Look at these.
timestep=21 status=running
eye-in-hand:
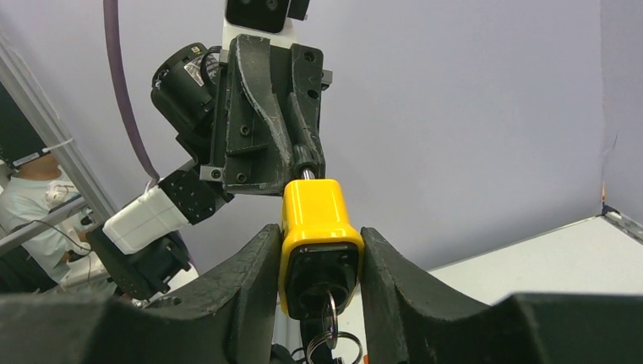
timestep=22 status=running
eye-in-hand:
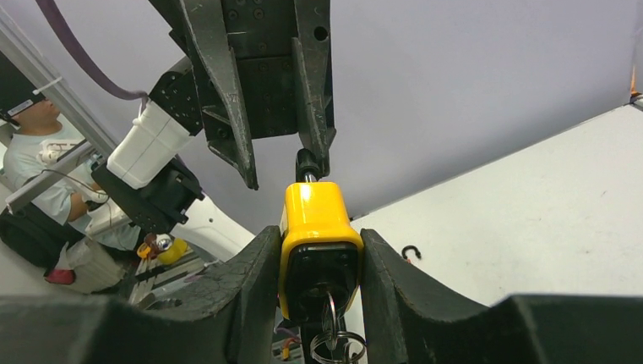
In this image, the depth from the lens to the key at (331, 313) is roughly 12.3 cm.
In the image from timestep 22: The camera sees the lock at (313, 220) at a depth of 12.5 cm.
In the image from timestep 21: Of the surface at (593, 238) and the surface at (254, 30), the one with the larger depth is the surface at (593, 238).
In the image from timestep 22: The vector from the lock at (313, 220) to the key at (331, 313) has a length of 3.2 cm.
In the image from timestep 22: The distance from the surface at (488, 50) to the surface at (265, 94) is 64.1 cm.
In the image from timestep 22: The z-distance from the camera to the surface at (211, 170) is 80.0 cm.
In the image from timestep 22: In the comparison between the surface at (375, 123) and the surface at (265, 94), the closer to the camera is the surface at (265, 94).
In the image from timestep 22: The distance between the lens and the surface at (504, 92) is 77.1 cm.
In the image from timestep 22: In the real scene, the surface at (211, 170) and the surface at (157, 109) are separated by 44.4 cm, point to point.
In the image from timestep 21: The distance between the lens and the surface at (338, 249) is 11.9 cm.
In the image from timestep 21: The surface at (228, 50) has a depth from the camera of 24.2 cm.
